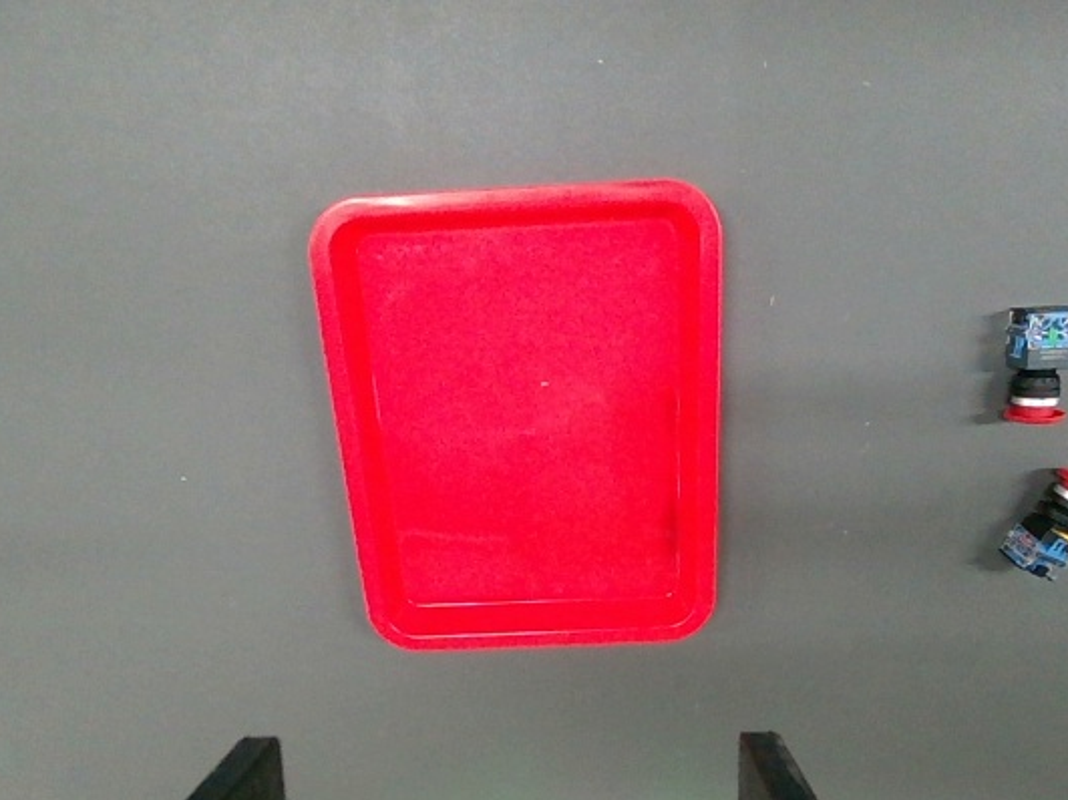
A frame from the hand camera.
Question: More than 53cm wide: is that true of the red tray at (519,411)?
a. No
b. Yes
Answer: a.

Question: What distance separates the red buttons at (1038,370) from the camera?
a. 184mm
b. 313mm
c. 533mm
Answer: c.

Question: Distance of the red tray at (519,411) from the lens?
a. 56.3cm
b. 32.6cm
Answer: a.

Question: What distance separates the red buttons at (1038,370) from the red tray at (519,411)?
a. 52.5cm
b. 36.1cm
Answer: b.

